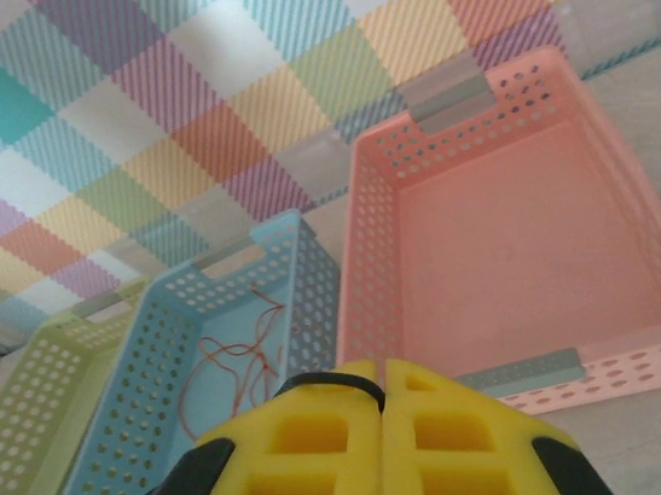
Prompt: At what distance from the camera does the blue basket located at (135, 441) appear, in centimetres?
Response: Estimated at 43.1 centimetres.

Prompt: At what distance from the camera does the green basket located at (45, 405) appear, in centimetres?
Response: Estimated at 56.8 centimetres.

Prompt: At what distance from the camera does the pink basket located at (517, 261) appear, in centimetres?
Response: Estimated at 38.6 centimetres.

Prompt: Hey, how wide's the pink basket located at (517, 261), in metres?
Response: 0.215 metres, roughly.

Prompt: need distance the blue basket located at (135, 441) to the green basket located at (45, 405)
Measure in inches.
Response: Approximately 8.9 inches.

